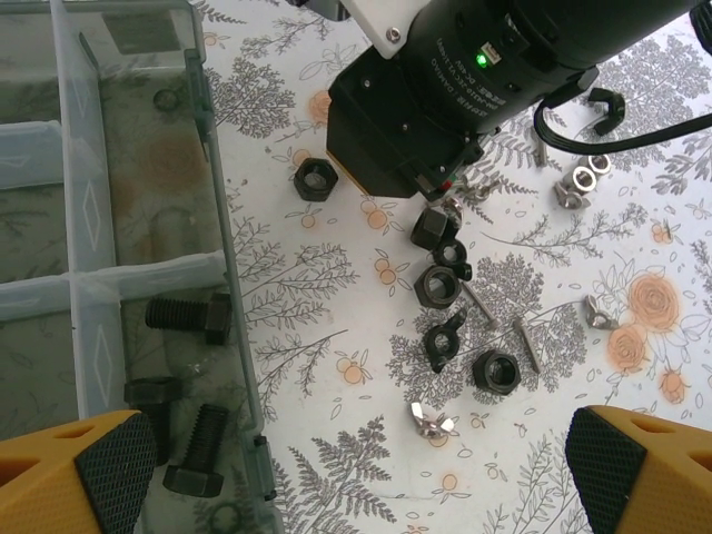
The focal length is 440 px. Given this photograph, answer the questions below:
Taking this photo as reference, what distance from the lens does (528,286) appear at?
0.924ft

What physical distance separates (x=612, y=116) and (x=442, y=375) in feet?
0.759

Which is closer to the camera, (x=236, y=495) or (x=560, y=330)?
(x=236, y=495)

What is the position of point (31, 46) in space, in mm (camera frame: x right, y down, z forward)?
(-177, -122, 240)

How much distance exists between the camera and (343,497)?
231 mm

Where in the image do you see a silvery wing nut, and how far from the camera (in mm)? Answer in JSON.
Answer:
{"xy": [435, 424], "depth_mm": 242}

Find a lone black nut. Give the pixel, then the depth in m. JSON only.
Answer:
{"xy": [314, 178], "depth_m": 0.272}

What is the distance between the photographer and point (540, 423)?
0.260 meters

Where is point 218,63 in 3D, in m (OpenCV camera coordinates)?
(-0.086, -0.133, 0.284)

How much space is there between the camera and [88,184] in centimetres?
21.3

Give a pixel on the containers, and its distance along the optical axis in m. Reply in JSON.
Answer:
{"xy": [83, 224], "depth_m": 0.199}

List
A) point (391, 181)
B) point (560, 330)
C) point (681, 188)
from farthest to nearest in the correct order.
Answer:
1. point (681, 188)
2. point (560, 330)
3. point (391, 181)

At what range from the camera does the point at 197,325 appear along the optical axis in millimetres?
221

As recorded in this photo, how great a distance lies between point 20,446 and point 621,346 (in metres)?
0.313

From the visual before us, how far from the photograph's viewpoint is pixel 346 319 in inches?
10.05

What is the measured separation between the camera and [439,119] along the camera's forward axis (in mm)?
181

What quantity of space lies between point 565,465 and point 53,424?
0.280m

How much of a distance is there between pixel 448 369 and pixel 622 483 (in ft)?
0.604

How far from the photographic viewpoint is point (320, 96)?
0.955 ft

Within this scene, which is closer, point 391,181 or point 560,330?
point 391,181
